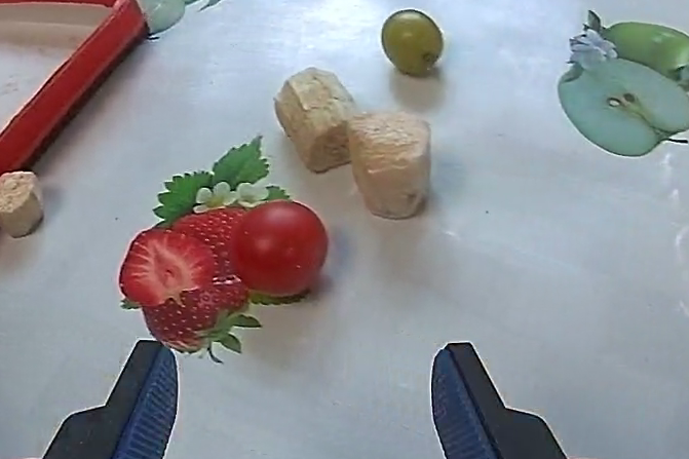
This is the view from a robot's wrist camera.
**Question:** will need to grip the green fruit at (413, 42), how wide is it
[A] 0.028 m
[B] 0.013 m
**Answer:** [A]

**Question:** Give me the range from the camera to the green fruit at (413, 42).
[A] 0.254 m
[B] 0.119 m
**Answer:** [A]

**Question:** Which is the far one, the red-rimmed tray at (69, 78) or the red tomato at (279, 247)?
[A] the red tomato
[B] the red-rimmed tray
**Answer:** [B]

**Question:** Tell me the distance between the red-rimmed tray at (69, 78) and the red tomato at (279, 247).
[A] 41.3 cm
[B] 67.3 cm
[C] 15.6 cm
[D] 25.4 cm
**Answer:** [C]

